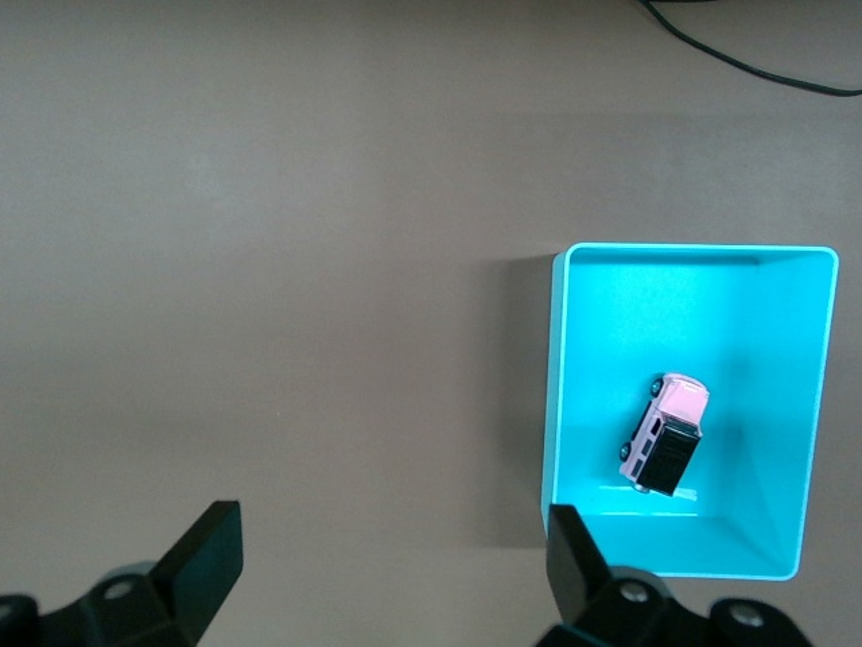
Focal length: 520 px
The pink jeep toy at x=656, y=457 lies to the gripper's right.
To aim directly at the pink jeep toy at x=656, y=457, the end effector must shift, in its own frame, down.
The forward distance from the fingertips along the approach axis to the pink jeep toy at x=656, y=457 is 327 mm.
